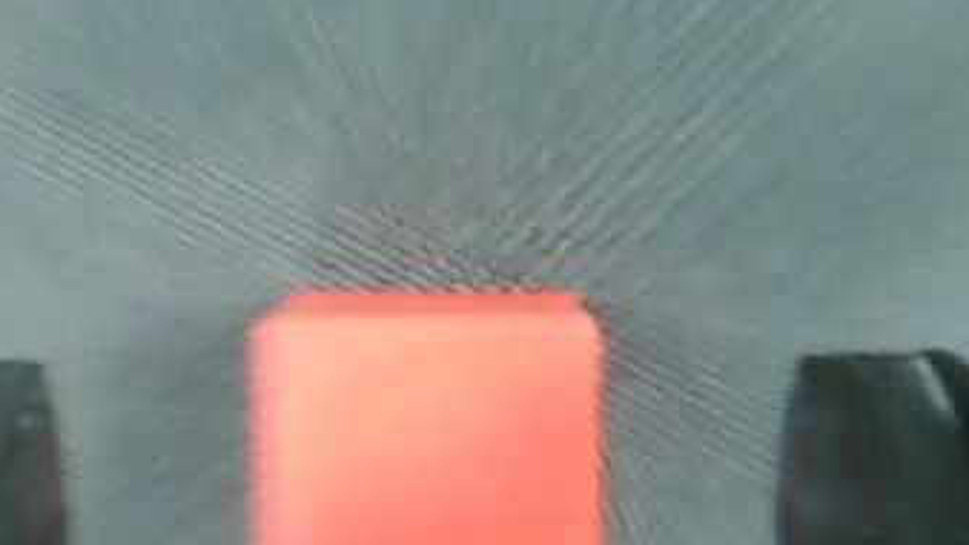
The left/right gap between the gripper fingers and the magnetic block @ (425, 425) measures 0.3 cm to the right.
The remaining forward travel before the fingers are even with the magnetic block @ (425, 425) is 4.4 cm.
